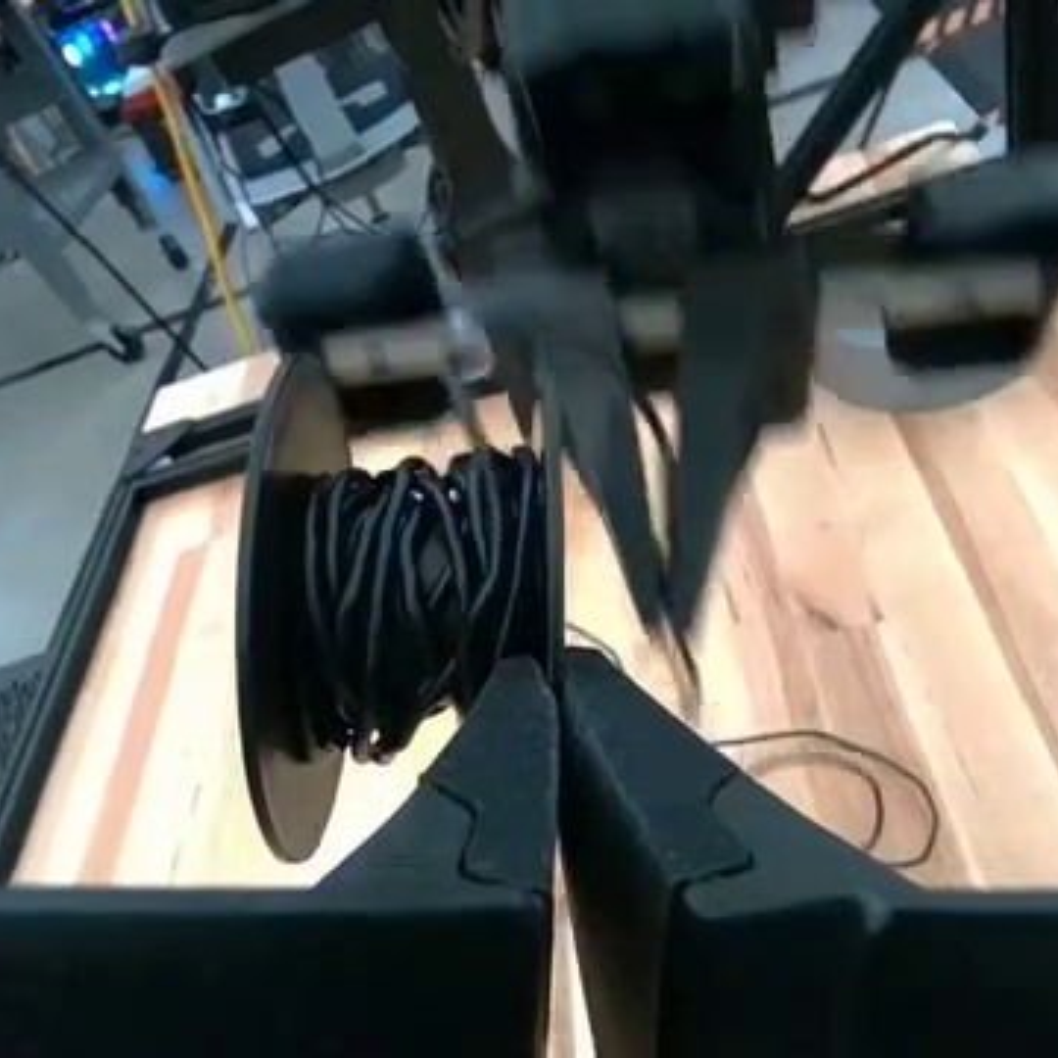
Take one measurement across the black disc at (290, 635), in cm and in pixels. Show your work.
Physical size ≈ 7.1 cm
Endpoints: (286, 859), (296, 359)
Size in the image = √((296 − 286)² + (859 − 359)²) = 500 px
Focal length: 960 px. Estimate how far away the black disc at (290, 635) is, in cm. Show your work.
Depth = focal length × physical size ÷ size in the image = 960 × 7.1 ÷ 500 = 13.6 cm
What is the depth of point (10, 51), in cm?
305.9
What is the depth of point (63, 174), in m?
3.083
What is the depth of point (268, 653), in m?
0.128
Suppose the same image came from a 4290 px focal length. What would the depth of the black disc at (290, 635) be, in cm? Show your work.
Depth = focal length × physical size ÷ size in the image = 4290 × 7.1 ÷ 500 = 60.9 cm
